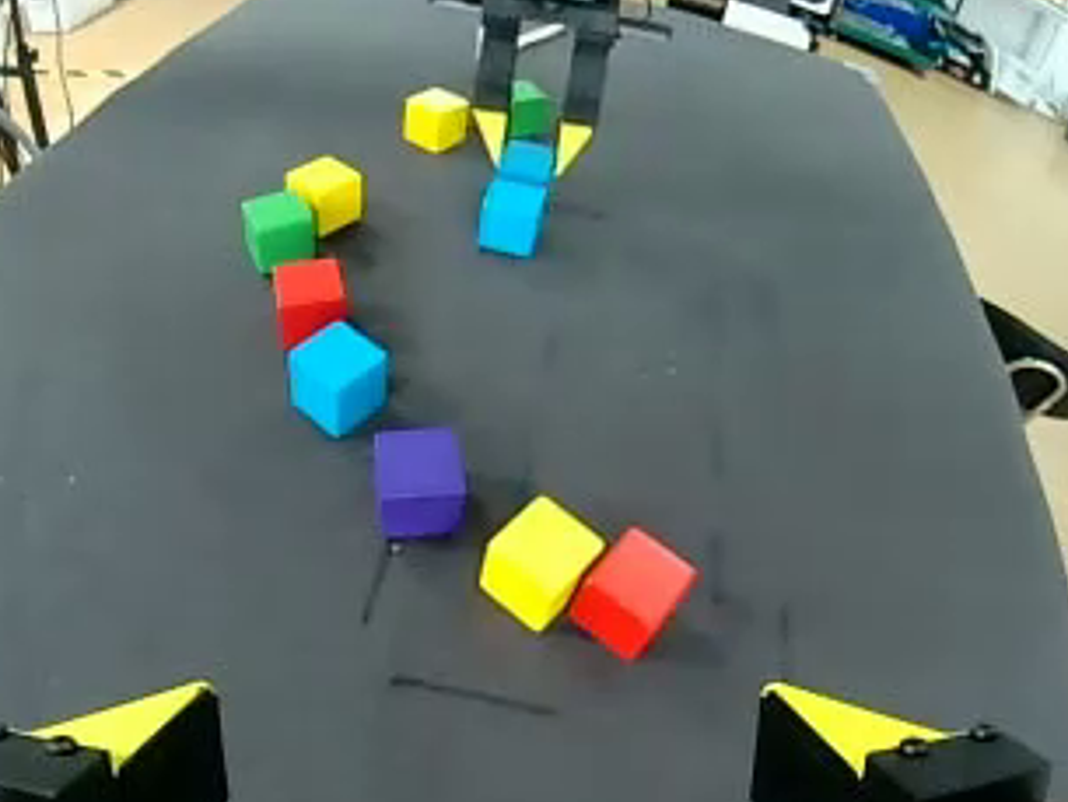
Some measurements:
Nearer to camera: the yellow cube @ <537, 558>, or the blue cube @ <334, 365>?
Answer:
The yellow cube.
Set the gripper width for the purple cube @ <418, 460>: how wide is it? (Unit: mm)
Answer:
32 millimetres.
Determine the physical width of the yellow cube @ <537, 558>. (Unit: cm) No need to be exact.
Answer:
3 centimetres.
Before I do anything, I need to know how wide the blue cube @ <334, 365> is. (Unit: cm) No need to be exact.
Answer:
4 centimetres.
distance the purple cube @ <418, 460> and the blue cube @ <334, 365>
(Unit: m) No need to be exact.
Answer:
0.06 metres.
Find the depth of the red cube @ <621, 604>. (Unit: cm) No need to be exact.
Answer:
24 centimetres.
